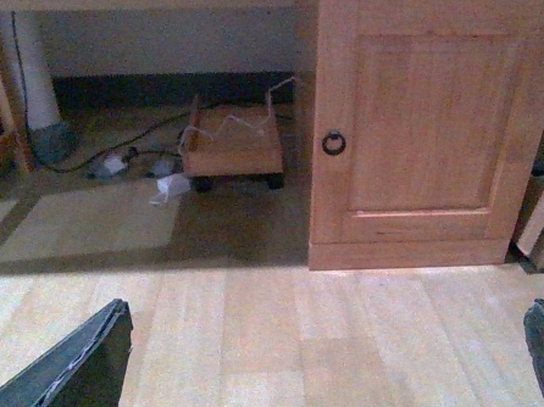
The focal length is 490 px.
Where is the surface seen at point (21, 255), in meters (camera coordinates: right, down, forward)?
(-0.545, 0.113, 1.064)

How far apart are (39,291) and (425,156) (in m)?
0.786

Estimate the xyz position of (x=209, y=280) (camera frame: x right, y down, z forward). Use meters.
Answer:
(-0.124, 0.154, 0.968)

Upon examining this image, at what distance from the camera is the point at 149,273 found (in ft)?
3.264

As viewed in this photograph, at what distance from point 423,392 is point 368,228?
0.341 metres

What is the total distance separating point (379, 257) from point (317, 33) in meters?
0.470

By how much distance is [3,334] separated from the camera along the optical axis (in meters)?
0.857

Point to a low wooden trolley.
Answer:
(238, 140)

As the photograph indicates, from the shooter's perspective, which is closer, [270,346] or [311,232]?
[270,346]

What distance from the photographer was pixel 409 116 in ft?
2.808

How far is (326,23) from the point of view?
0.767 metres

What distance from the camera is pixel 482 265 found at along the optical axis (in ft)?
3.212

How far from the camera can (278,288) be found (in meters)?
0.938

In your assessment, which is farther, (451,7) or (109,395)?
(451,7)

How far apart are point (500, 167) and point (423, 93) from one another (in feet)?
0.746

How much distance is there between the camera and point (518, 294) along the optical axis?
0.898 m

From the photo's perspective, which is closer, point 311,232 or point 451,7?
point 451,7

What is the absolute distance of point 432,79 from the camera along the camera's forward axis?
82.4cm
